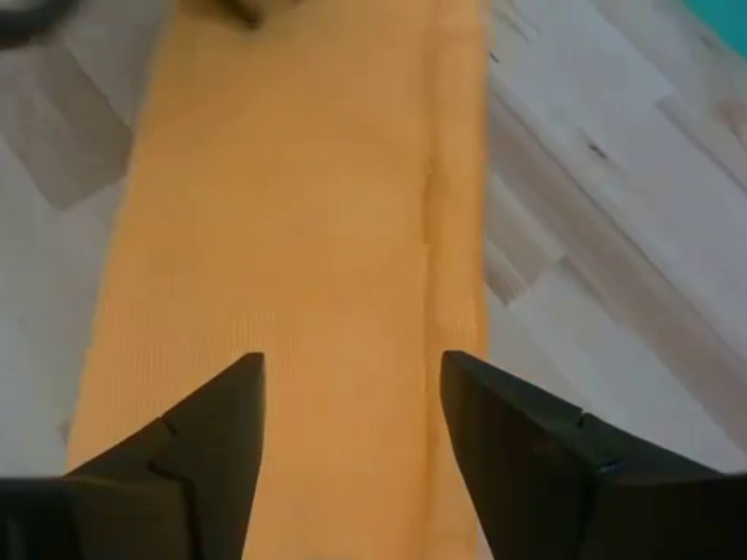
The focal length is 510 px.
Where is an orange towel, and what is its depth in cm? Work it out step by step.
Position in the image: (290, 265)
Opposite edges: (104, 278), (482, 280)
Size in pixels = √((482 - 104)² + (280 - 278)²) = 378 px
True size ≈ 16.2 cm
Distance = focal length × true size / size in pixels = 510 × 16.2 / 378 = 21.9 cm
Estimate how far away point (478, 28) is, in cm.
27.4
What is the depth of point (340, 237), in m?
0.221
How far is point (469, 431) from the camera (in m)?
0.090
